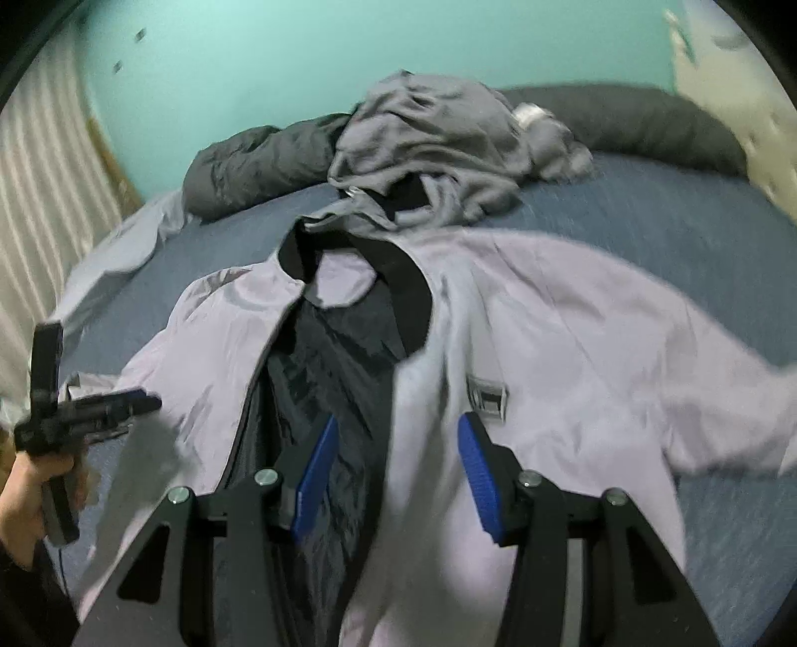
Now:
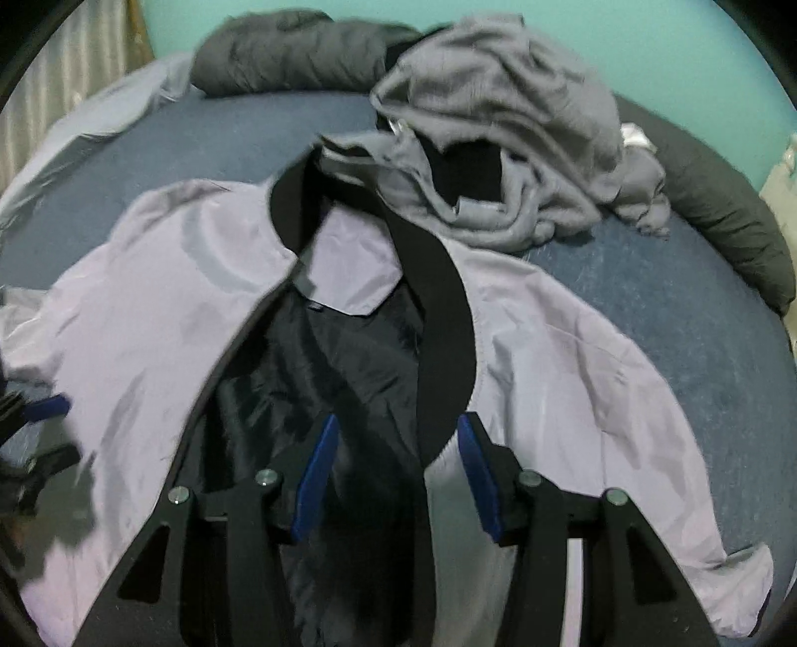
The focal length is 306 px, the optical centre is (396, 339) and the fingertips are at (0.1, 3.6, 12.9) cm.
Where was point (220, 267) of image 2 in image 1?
[255, 304]
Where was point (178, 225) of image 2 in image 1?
[221, 294]
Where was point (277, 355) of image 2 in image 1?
[303, 336]
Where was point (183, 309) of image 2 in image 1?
[236, 333]
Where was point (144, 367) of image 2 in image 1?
[214, 377]
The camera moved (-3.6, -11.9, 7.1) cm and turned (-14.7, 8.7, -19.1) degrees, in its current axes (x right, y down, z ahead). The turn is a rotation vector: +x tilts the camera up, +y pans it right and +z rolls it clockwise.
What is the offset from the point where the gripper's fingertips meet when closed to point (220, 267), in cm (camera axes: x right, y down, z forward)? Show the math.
In image 1: (255, 304)
Lens distortion: significant, but it mostly cancels in the depth
Corrected for the turn = (255, 304) rotated by (14.7, -8.7, 19.1) degrees = (216, 151)
Parallax in y = 151 − 267 = -116 px
Pixels from centre = 151 − 339 = -188 px
Depth = (focal length × move down − pixels from centre × move ahead) ÷ parallax = (306 × (-11.9) − (-188) × 7.1) ÷ (-116) = (-3641.4 − (-1334.8)) ÷ (-116) = -2306.6 ÷ (-116) = 19.9 cm
Right of the camera ≈ -13.3 cm
Down from the camera ≈ -5.5 cm
From the fingertips = (right, down, depth) − fingertips = (-13.3, -5.5, 19.9) − (0.1, 3.6, 12.9) = (-13.4, -9.1, 7.0) cm
Between the fingers? no
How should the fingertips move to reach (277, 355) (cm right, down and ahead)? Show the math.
In image 1: (303, 336)
Lens distortion: small
Corrected for the turn = (303, 336) rotated by (14.7, -8.7, 19.1) degrees = (265, 211)
Parallax in y = 211 − 355 = -144 px
Pixels from centre = 211 − 339 = -128 px
Depth = (focal length × move down − pixels from centre × move ahead) ÷ parallax = (306 × (-11.9) − (-128) × 7.1) ÷ (-144) = (-3641.4 − (-908.8)) ÷ (-144) = -2732.6 ÷ (-144) = 19.0 cm
Right of the camera ≈ -7.8 cm
Down from the camera ≈ 1.0 cm
From the fingertips = (right, down, depth) − fingertips = (-7.8, 1.0, 19.0) − (0.1, 3.6, 12.9) = (-7.9, -2.6, 6.1) cm
Between the fingers? no
